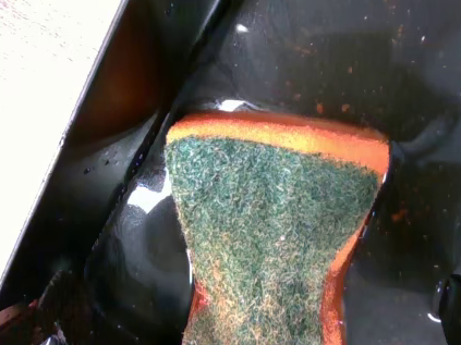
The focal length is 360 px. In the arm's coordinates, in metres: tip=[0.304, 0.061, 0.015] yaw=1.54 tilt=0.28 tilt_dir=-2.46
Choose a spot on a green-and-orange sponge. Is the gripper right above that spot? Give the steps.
Green-and-orange sponge: at (270, 235)
Going straight down, the gripper lands at: (264, 294)
Offset right in the image ≈ 0.001 m
Offset up in the image ≈ 0.017 m
Image right, in the arm's axes = (cos(yaw), sin(yaw)) = (cos(1.54), sin(1.54)) = (0.031, 1.000)
Image up, in the arm's axes = (-sin(yaw), cos(yaw)) = (-1.000, 0.031)
Move = offset right * image right + offset up * image up = 0.001 * (0.031, 1.000) + 0.017 * (-1.000, 0.031) = (-0.017, 0.002) m
New position = tip + move = (0.304, 0.061) + (-0.017, 0.002) = (0.287, 0.063) m
Length of the move = sqrt((-0.017)^2 + 0.002^2) = 0.017 m
Lined up (within 0.02 m)? 0.017 < 0.02, so yes
